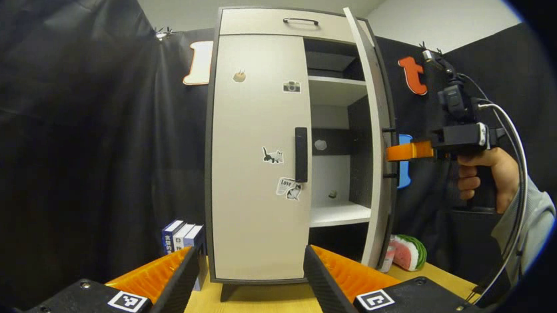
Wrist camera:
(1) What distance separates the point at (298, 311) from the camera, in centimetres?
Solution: 49.5 cm.
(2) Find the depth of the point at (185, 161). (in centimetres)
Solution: 92.0 cm.
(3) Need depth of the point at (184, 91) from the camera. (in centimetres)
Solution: 91.9 cm.
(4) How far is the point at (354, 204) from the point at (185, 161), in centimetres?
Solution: 76.0 cm.
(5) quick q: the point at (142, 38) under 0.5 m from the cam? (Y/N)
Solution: N.
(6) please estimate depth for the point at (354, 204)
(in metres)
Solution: 0.762 m.
